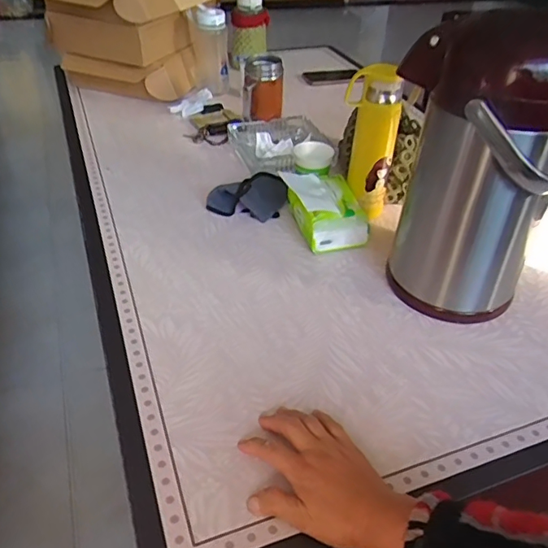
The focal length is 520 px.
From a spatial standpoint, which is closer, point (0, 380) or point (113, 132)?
point (113, 132)

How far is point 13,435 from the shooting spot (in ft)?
3.886

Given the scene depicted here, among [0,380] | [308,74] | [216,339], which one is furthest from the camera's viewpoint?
[308,74]

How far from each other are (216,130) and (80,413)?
28.79 inches

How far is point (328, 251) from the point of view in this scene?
0.851 meters

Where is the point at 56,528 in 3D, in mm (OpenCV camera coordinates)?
(-421, 493, 1003)

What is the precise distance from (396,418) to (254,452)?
0.569ft

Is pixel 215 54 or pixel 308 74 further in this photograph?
pixel 308 74

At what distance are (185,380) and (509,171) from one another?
1.474 feet

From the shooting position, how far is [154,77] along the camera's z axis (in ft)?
4.309

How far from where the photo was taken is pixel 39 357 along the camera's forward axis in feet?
4.487

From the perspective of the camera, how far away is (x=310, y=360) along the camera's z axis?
2.197ft

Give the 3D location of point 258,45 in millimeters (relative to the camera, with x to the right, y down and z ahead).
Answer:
(-48, -727, 1647)

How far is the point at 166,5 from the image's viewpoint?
1.284 metres

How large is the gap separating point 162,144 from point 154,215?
324 millimetres

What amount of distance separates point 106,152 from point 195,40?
1.725 ft

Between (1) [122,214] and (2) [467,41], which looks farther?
(1) [122,214]

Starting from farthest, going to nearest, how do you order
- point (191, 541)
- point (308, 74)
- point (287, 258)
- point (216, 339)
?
point (308, 74), point (287, 258), point (216, 339), point (191, 541)

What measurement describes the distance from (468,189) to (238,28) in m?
1.187

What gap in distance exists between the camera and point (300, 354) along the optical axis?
2.235ft

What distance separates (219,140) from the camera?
3.918ft

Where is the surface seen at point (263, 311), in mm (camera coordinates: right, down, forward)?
(-15, 54, 747)

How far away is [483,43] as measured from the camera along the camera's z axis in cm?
57.7
